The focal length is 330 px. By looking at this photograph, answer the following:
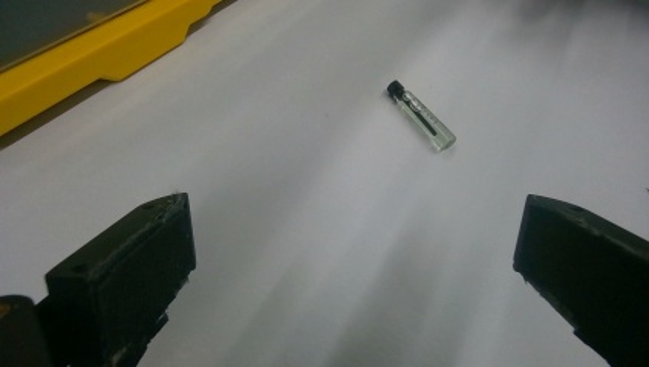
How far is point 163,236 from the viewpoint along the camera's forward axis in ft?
0.24

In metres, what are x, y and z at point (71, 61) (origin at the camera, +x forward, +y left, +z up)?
(0.163, 0.125, 0.060)

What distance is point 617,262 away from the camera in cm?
6.5

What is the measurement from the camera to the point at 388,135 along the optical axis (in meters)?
0.19

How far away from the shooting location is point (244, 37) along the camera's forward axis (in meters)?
0.23

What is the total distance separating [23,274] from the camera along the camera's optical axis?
13.1 cm

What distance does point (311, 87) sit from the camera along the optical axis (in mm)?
204

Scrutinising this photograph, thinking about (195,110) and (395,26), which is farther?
(395,26)

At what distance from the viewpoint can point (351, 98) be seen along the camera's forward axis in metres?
0.20

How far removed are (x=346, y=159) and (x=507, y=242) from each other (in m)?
0.09

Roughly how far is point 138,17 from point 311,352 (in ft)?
0.65

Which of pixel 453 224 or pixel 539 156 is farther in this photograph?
pixel 539 156

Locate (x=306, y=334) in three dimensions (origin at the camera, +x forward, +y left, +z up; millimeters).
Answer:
(128, 7, -58)

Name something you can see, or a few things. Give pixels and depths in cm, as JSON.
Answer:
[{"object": "vial", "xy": [421, 115], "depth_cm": 19.1}]

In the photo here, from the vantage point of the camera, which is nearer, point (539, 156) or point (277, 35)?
point (539, 156)

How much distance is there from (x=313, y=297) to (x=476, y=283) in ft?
0.23

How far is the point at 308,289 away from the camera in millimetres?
137

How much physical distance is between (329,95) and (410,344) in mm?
141
